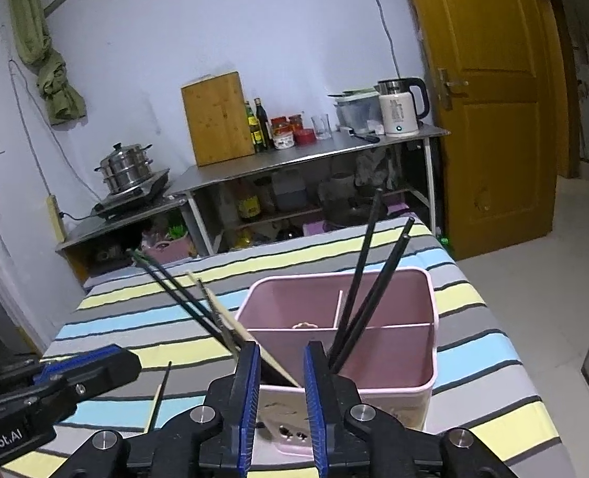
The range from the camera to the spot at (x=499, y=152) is 133.6 cm.
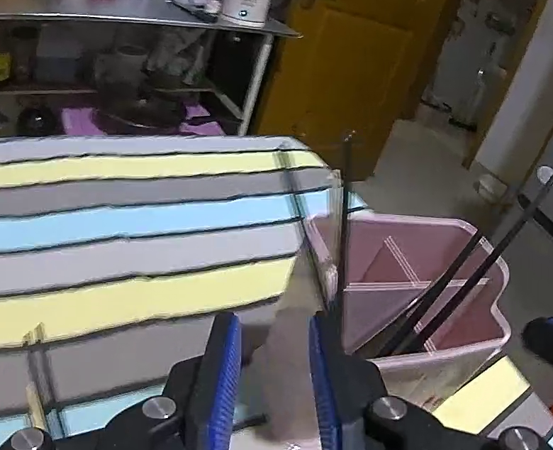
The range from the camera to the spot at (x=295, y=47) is 147.1 cm.
